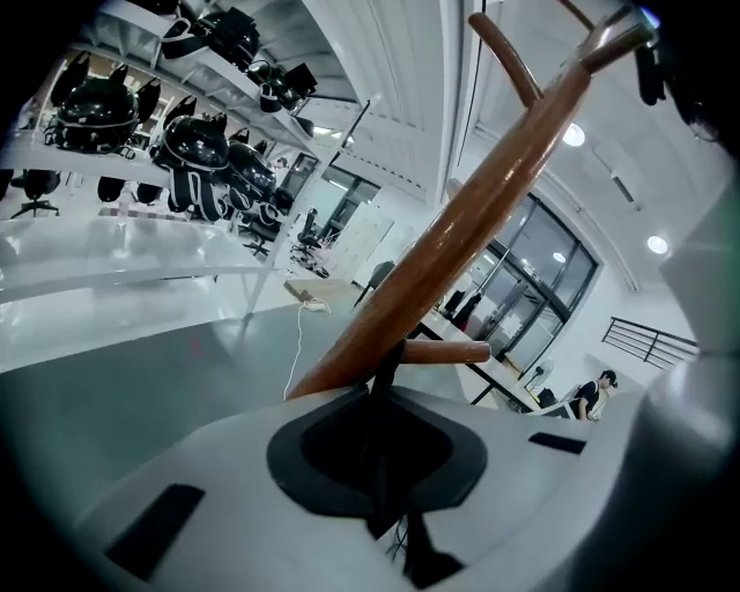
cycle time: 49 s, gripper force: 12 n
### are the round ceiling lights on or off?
the round ceiling lights are on.

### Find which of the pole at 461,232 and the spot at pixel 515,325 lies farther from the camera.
The spot at pixel 515,325.

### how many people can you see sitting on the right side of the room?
there's one person sitting over there.

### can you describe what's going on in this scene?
it's a fisheye view of a bright white workshop or office, with a brown wooden rack with pegs standing up close. shelves on the left hold shiny black helmet-like things with straps, and there are desks, chairs and big dark-framed windows further back.

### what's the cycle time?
49 s

